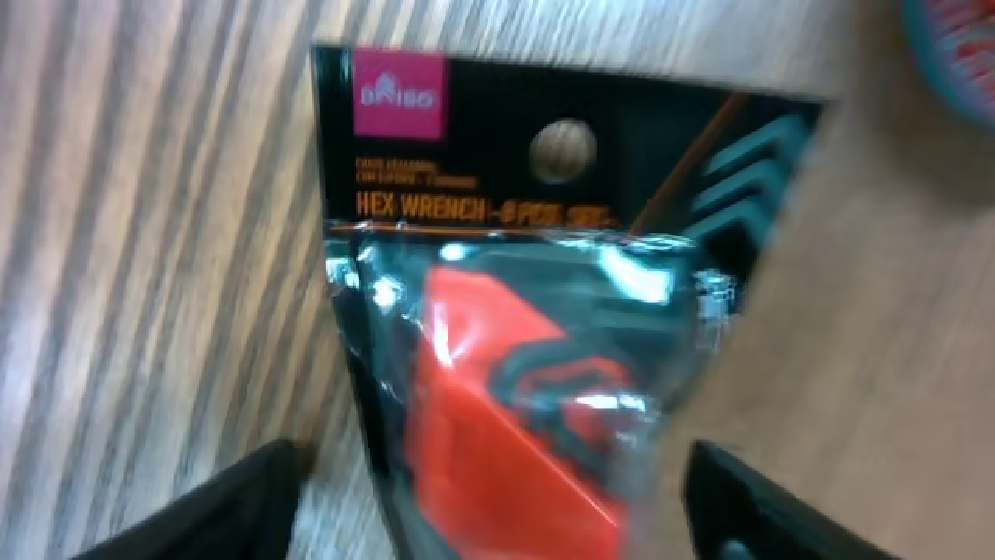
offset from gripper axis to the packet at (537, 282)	right 0.8 centimeters; up 3.3 centimeters
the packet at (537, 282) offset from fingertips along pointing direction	1.0 centimeters
